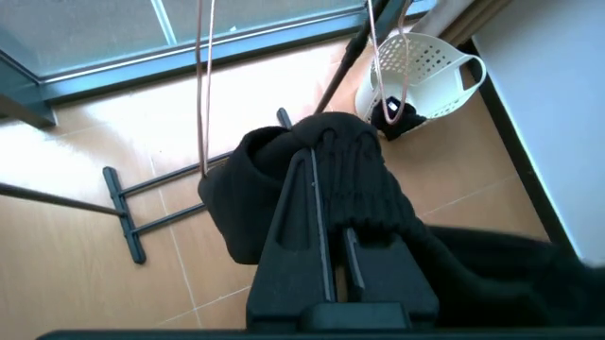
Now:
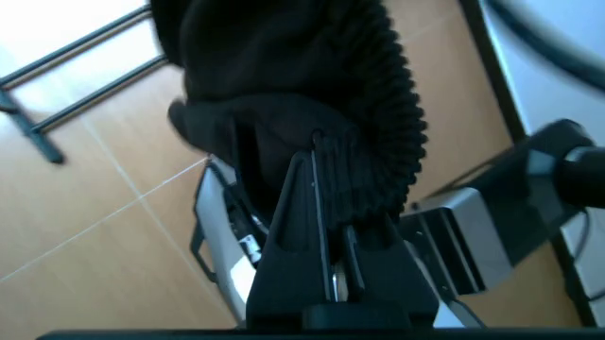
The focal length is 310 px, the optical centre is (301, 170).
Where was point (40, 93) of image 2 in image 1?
[147, 203]
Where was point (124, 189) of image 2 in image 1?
[184, 298]
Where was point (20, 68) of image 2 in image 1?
[140, 183]
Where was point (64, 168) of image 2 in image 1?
[143, 269]
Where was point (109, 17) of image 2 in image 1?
[215, 153]
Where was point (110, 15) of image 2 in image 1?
[216, 152]
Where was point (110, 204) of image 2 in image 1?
[168, 310]
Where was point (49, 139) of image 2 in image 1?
[140, 242]
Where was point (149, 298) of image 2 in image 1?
out of view
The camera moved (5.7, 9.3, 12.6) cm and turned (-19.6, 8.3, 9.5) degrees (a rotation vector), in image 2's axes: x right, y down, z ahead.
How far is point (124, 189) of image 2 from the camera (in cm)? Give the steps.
Same point in image 1: (184, 298)
Lens distortion: small
Corrected for the turn = (184, 298) rotated by (19.6, -8.3, -9.5) degrees = (157, 210)
Shift in x = 157 − 124 = 33 px
Pixels from centre = 157 − 301 = -144 px
Depth = (focal length × move right − pixels from centre × move ahead) ÷ shift = (310 × 5.7 − (-144) × 12.6) ÷ 33 = (1767 − (-1814.4)) ÷ 33 = 3581.4 ÷ 33 = 108.5 cm
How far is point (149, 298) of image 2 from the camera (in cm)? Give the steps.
Same point in image 1: out of view, so can't triangulate
Depth by eye ≈ 112.2 cm
